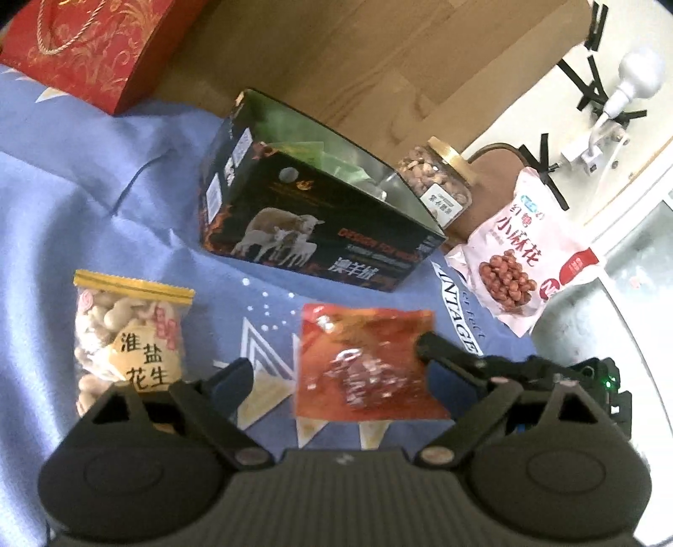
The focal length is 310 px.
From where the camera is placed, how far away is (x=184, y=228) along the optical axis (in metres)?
0.18

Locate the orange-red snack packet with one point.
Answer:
(364, 358)

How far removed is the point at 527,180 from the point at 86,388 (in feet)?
1.88

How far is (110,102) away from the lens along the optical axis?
18.3 cm

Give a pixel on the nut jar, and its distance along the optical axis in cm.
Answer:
(438, 176), 35.4 cm

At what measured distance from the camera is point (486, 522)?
0.04m

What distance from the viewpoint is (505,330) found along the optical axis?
0.49 metres

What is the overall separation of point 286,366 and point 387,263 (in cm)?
13.6

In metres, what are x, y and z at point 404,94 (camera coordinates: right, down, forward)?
(0.079, -0.255, 0.348)

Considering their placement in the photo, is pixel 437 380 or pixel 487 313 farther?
pixel 487 313

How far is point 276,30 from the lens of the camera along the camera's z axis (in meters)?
0.26

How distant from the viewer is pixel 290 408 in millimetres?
161

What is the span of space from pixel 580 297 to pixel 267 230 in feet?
2.33

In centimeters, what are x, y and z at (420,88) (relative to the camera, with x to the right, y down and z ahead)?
(10.1, -26.4, 34.2)

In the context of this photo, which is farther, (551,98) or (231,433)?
(551,98)

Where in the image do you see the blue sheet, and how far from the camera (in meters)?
(105, 202), 0.146 meters

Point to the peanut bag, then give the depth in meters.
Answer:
(126, 337), 0.107 meters

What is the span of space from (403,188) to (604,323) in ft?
1.84

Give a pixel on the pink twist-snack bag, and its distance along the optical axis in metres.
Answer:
(517, 269), 0.459 metres

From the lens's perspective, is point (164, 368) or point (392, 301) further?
point (392, 301)

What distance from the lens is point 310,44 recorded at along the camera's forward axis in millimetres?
285

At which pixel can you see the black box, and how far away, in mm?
(311, 219), 199 mm

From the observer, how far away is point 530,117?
0.38 meters
